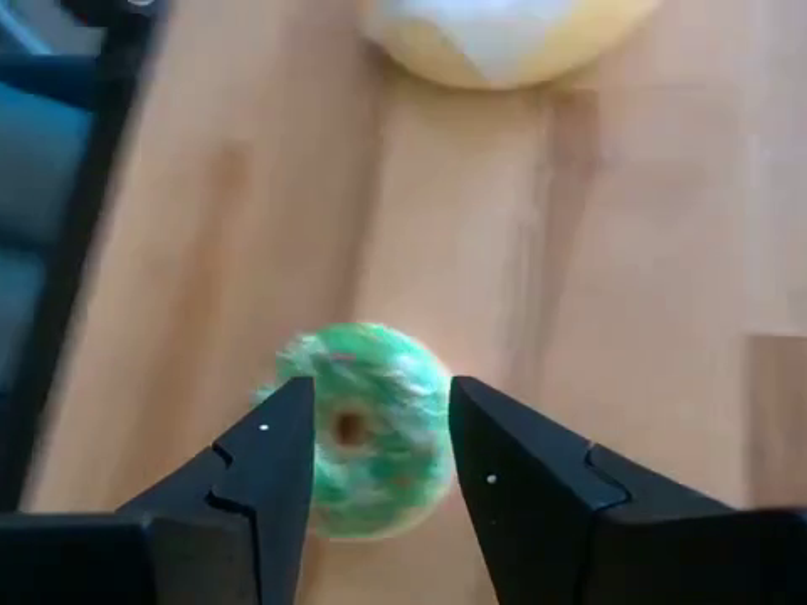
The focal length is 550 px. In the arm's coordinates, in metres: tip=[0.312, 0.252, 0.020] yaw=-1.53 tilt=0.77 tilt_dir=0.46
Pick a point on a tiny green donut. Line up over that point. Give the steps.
Tiny green donut: at (360, 431)
Spot straight below the gripper: (402, 405)
Error right in the image: about -0.010 m
Error up in the image: about -0.005 m
Image right, in the arm's axes = (cos(yaw), sin(yaw)) = (cos(-1.53), sin(-1.53)) = (0.041, -0.999)
Image up, in the arm's axes = (-sin(yaw), cos(yaw)) = (0.999, 0.041)
Move = error right * image right + error up * image up = -0.010 * (0.041, -0.999) + (-0.005) * (0.999, 0.041) = (-0.005, 0.010) m
New position = tip + move = (0.312, 0.252) + (-0.005, 0.010) = (0.307, 0.262) m
Distance to move = sqrt((-0.005)^2 + 0.010^2) = 0.011 m
Lined up before the move (within 0.02 m)? 0.011 < 0.02, so yes
